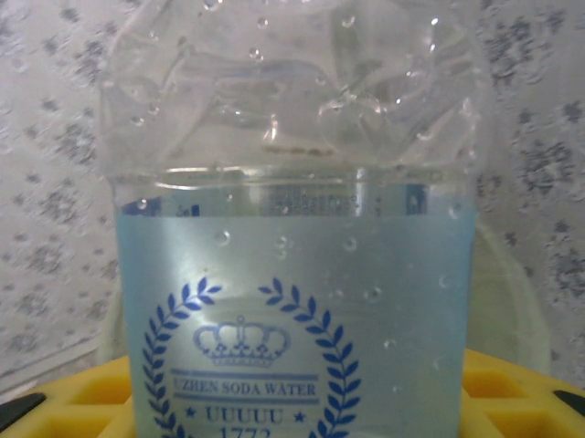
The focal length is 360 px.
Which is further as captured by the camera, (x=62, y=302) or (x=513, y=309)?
(x=62, y=302)

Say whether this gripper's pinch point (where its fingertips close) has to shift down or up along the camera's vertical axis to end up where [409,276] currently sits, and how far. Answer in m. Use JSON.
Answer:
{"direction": "up", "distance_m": 0.028}

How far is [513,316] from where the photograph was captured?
198mm

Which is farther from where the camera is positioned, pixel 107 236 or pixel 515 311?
pixel 107 236

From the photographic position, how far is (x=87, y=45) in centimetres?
31.9

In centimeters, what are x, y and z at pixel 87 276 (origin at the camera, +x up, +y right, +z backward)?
(-7.8, -28.5, -48.9)

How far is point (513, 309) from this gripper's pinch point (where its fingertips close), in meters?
0.163

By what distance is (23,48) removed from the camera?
30.3cm

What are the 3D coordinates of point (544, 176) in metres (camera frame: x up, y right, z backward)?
(0.032, 0.185, -0.261)

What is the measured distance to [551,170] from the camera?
0.829 feet

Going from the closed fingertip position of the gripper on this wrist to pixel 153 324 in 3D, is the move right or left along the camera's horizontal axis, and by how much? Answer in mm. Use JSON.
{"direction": "left", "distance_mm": 19}

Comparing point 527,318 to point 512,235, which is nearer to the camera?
point 527,318

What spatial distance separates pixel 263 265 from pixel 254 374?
0.014 m

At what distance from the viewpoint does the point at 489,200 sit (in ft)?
1.062

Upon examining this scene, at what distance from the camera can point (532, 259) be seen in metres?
0.304

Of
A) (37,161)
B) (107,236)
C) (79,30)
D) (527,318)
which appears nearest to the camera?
(527,318)

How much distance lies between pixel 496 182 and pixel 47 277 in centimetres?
53.4

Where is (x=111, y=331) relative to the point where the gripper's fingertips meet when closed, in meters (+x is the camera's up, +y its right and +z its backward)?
(-0.036, -0.117, -0.132)

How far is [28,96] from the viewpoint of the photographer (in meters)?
0.327

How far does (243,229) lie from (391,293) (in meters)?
0.022

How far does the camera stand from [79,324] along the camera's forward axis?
0.543 metres

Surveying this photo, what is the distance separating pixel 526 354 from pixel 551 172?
0.142 metres

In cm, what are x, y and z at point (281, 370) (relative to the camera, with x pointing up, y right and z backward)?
(-1.9, -0.1, -4.5)

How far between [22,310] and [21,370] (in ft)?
0.416

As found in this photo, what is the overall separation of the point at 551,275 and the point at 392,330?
31.5 centimetres

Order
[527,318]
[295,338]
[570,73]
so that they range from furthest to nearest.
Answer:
[570,73] → [527,318] → [295,338]

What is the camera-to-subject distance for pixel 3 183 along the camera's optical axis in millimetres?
367
